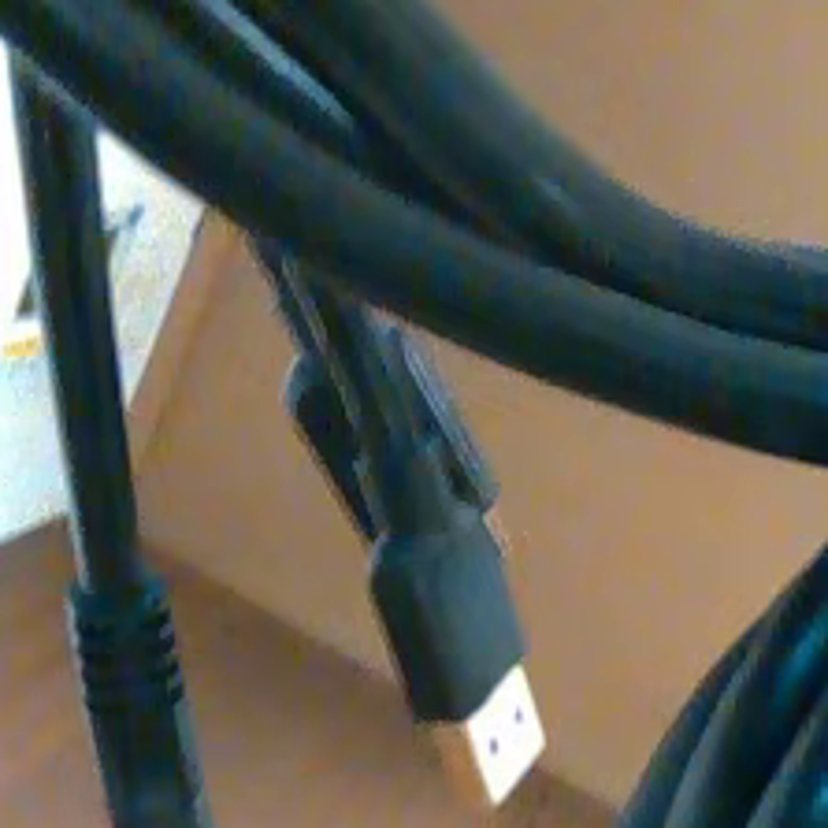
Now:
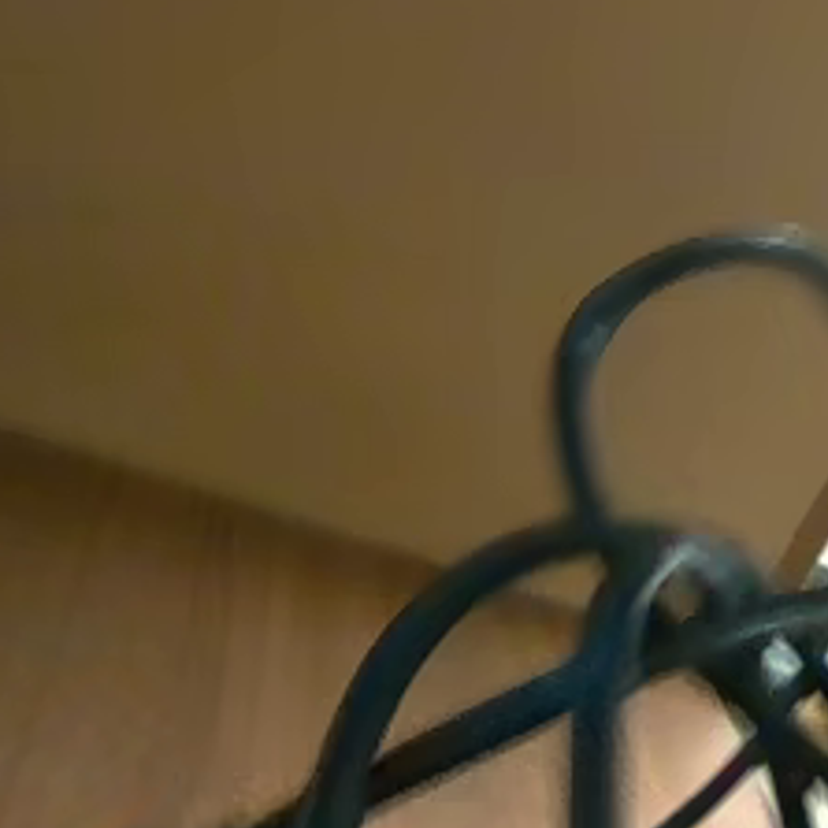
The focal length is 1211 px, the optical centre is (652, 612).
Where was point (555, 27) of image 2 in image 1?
out of view
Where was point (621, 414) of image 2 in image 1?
out of view
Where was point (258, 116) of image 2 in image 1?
[646, 453]
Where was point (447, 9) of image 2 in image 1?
out of view
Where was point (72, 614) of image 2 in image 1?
out of view
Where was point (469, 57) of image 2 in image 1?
out of view
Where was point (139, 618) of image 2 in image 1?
out of view
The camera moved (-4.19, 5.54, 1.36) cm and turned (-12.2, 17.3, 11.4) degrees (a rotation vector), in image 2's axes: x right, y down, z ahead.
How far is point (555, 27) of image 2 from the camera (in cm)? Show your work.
Match in image 1: out of view, so can't triangulate
Estimated depth ~ 77.5 cm
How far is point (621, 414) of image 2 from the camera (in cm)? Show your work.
Match in image 1: out of view, so can't triangulate
Estimated depth ~ 91.6 cm
